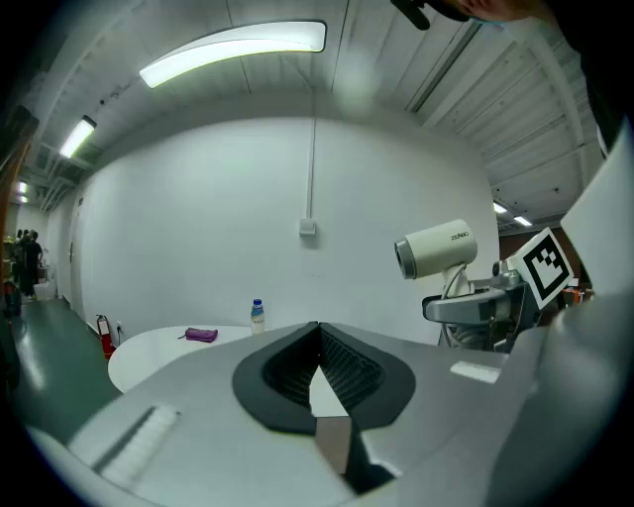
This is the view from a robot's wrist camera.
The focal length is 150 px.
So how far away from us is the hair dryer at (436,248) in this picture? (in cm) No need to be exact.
17 centimeters

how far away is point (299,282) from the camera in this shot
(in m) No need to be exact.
0.81 meters

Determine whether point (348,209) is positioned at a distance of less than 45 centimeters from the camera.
no

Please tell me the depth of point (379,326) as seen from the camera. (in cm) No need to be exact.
83 centimeters

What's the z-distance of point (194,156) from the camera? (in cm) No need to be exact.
82 centimeters

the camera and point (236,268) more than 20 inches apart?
yes

